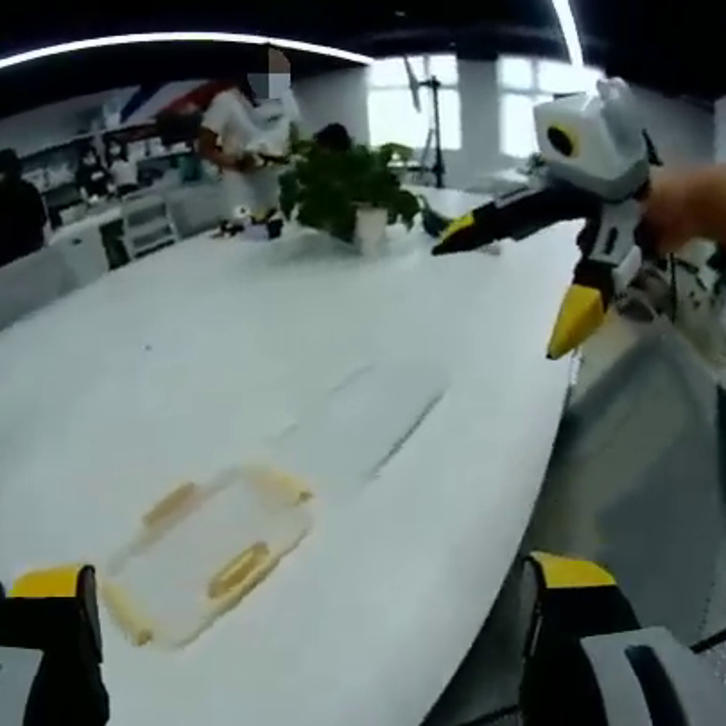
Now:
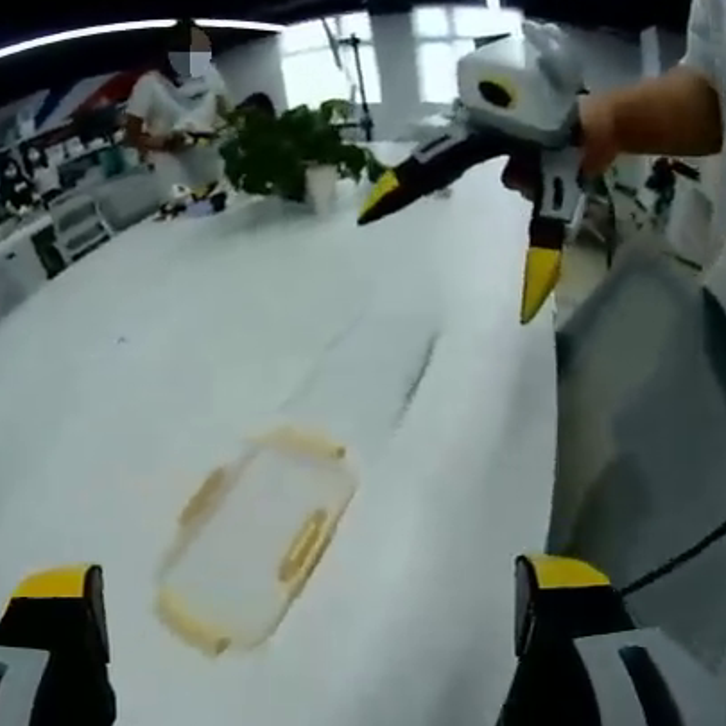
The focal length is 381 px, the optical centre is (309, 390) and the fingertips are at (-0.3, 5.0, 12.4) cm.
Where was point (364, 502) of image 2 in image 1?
[314, 546]
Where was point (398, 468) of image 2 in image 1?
[355, 522]
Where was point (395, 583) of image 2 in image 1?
[315, 626]
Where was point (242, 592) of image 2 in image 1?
[174, 597]
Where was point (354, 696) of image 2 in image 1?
[262, 708]
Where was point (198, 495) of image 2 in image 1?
[164, 501]
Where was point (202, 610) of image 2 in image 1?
[140, 603]
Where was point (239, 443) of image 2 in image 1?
[221, 467]
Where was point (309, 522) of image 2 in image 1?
[248, 551]
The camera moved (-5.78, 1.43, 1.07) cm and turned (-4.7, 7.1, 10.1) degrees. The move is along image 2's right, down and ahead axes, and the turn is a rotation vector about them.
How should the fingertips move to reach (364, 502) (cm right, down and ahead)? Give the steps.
Same point in image 1: (314, 546)
Lens distortion: small
Corrected for the turn = (314, 546) rotated by (4.7, -7.1, -10.1) degrees = (291, 512)
Parallax in x = 291 - 364 = -73 px
Pixels from centre = 291 - 309 = -18 px
Depth = (focal length · move right - pixels from centre · move ahead) / parallax = (381 · (-5.78) - (-18) · 1.07) / (-73) = (-2202.18 - (-19.26)) / (-73) = -2182.92 / (-73) = 29.9 cm
Right of the camera ≈ 4.5 cm
Down from the camera ≈ 9.1 cm
From the fingertips = (right, down, depth) - fingertips = (4.5, 9.1, 29.9) - (-0.3, 5.0, 12.4) = (4.8, 4.1, 17.5) cm
Between the fingers? no
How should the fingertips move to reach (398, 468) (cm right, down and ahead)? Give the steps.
Same point in image 1: (355, 522)
Lens distortion: small
Corrected for the turn = (355, 522) rotated by (4.7, -7.1, -10.1) degrees = (326, 481)
Parallax in x = 326 - 398 = -72 px
Pixels from centre = 326 - 309 = 17 px
Depth = (focal length · move right - pixels from centre · move ahead) / parallax = (381 · (-5.78) - 17 · 1.07) / (-72) = (-2202.18 - 18.19) / (-72) = -2220.37 / (-72) = 30.8 cm
Right of the camera ≈ 7.5 cm
Down from the camera ≈ 6.5 cm
From the fingertips = (right, down, depth) - fingertips = (7.5, 6.5, 30.8) - (-0.3, 5.0, 12.4) = (7.8, 1.5, 18.4) cm
Between the fingers? no
